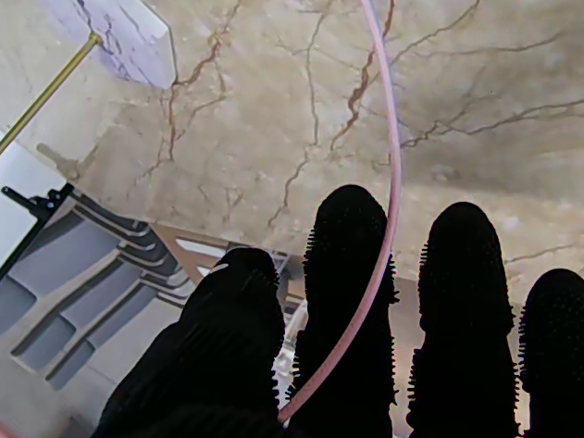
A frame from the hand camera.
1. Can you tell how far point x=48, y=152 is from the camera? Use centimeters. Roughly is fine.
73
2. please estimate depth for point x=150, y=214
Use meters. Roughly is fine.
0.75
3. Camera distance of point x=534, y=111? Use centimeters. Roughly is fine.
22
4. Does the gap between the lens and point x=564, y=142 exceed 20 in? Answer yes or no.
no
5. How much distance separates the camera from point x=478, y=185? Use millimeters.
284
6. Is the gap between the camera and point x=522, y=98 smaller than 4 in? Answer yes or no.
no
